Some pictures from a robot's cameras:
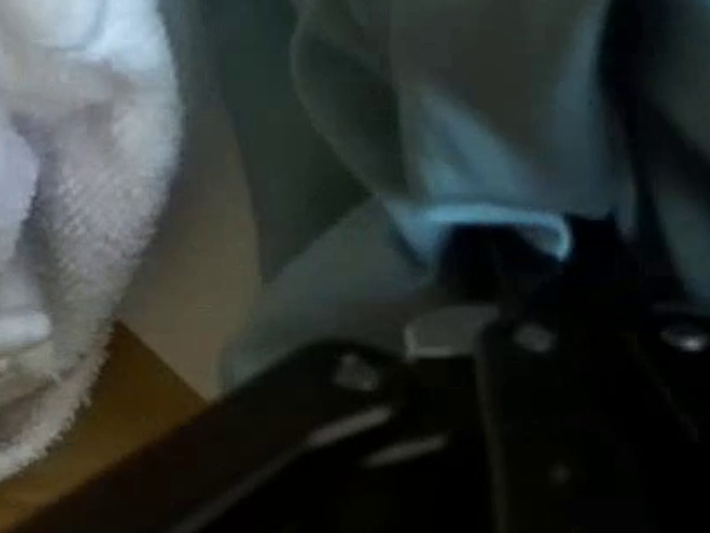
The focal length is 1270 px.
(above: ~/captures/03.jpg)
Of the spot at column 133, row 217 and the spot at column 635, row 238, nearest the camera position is the spot at column 635, row 238.
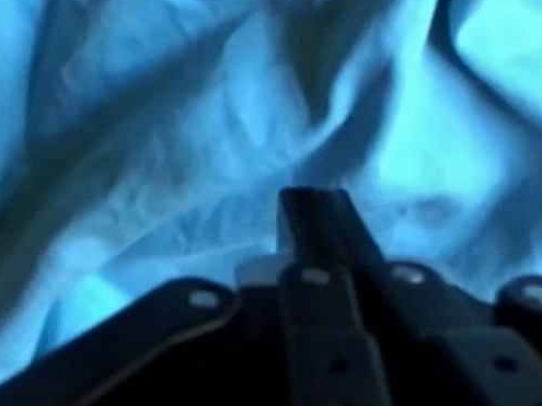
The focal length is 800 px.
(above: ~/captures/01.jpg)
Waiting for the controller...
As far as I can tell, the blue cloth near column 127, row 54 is 206 millimetres from the camera.
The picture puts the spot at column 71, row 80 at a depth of 216 millimetres.
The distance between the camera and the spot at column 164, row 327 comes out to 113 millimetres.
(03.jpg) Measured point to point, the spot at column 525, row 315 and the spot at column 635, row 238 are 17 millimetres apart.
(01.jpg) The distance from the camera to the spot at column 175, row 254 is 254 millimetres.
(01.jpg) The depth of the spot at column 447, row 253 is 250 millimetres.
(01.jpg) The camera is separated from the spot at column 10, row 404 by 96 millimetres.
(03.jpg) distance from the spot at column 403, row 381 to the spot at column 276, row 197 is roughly 103 millimetres
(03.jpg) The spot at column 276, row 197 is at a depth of 221 millimetres.
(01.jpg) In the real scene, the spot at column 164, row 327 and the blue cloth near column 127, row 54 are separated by 111 millimetres, point to point.
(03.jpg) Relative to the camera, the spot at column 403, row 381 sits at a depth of 122 millimetres.
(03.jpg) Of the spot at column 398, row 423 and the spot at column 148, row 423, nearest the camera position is the spot at column 398, row 423.
